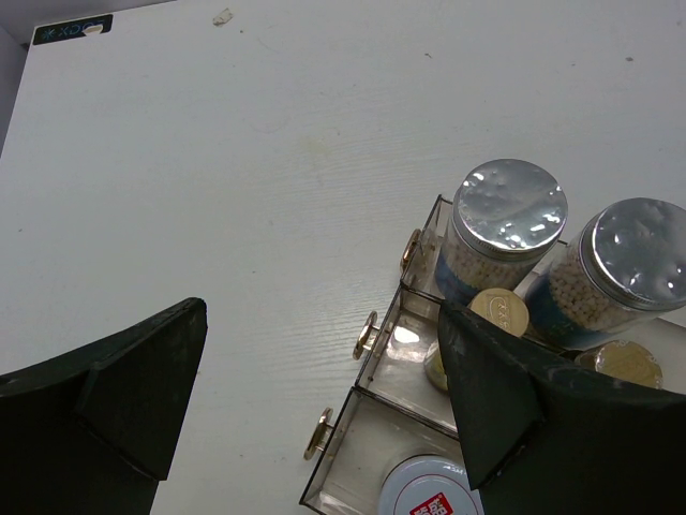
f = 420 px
### Which is further off, point x=545, y=321 or point x=447, y=347?
Point x=545, y=321, I'd say.

### how far away is point x=98, y=193 from the camera in this shot
Report lengths in centimetres. Round it.
About 45 cm from the camera.

### Does point x=396, y=229 appear deeper in the image than point x=176, y=109? True or false?
false

### Depth to point x=394, y=406, please. Report lengths in centimetres. Round it.
It's about 27 cm away.

### What distance separates point x=394, y=406 from point x=545, y=321, in centimetres? Round it.
That's roughly 11 cm.

### Depth of point x=337, y=24 from the viewer, in centimetres? Round it.
50 cm or so.

